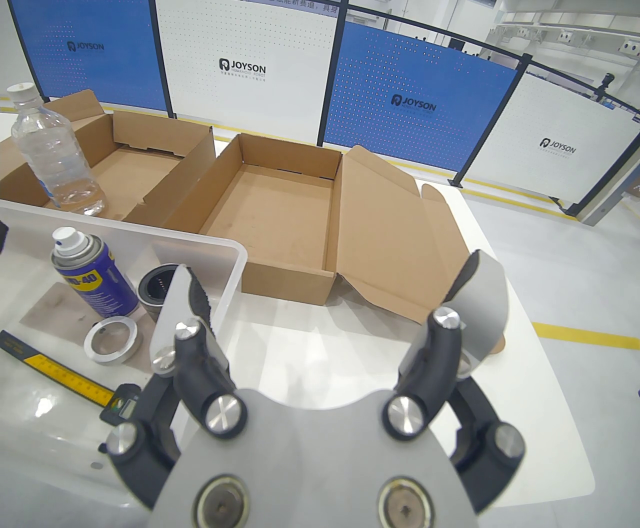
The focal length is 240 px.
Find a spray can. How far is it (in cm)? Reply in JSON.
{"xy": [83, 259], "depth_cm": 19.5}
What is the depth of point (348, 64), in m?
1.871
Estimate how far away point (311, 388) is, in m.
0.249
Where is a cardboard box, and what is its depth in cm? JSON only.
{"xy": [130, 151], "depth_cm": 47.7}
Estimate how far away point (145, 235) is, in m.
0.232
